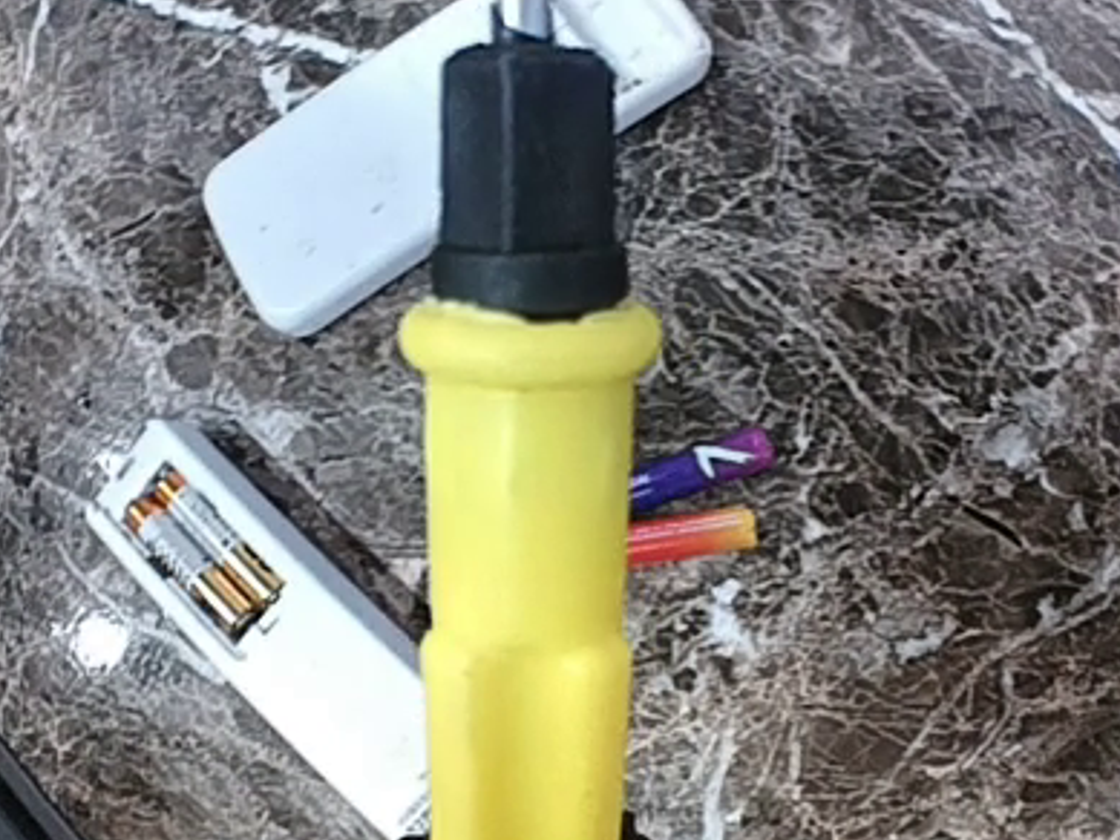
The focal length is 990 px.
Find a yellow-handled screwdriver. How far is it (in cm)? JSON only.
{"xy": [531, 346], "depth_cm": 6.7}
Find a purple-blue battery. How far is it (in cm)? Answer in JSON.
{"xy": [735, 455], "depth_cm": 21.8}
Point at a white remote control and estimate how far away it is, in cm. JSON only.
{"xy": [326, 202], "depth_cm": 24.0}
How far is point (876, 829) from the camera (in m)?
0.204
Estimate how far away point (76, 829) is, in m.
0.246
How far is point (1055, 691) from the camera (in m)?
0.201
